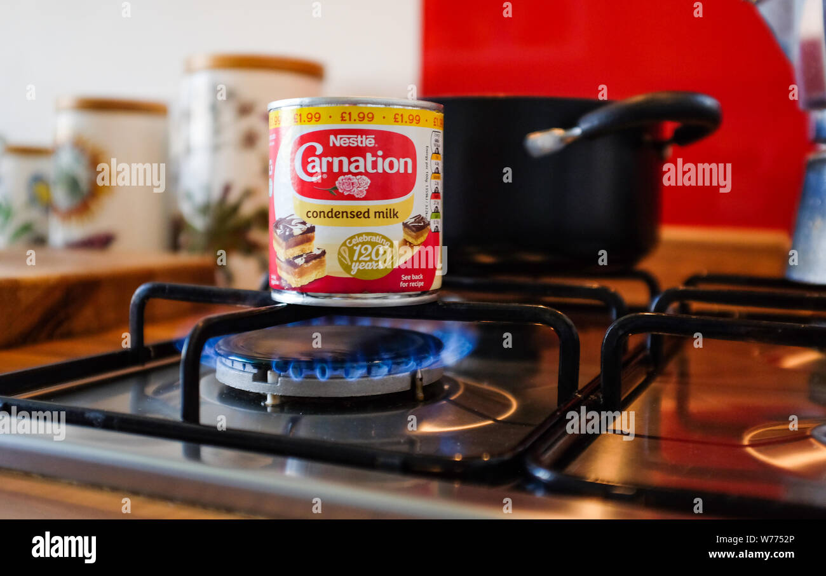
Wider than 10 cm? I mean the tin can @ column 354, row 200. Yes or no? No.
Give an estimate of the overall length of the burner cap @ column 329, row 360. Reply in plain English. Based on the photo, the length of the burner cap @ column 329, row 360 is estimated at 9.7 cm.
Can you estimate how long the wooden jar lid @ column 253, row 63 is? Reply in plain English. The real-world length of the wooden jar lid @ column 253, row 63 comes to approximately 10.5 cm.
